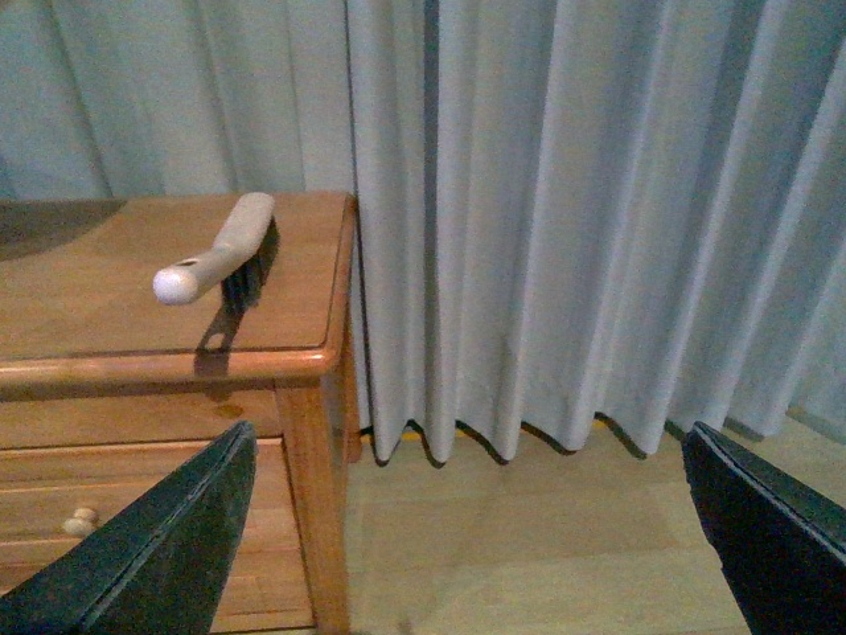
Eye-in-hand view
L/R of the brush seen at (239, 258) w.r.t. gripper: left
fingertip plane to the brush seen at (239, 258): 300 millimetres
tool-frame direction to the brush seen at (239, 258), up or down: down
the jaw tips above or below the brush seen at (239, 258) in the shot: below
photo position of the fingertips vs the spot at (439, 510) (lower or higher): higher
